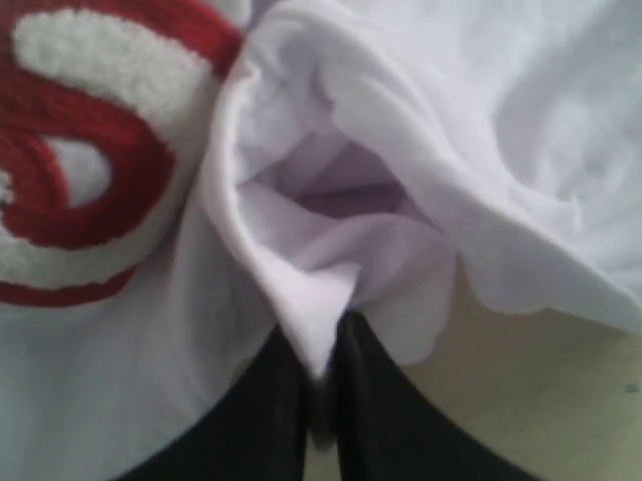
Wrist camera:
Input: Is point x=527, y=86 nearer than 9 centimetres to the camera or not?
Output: nope
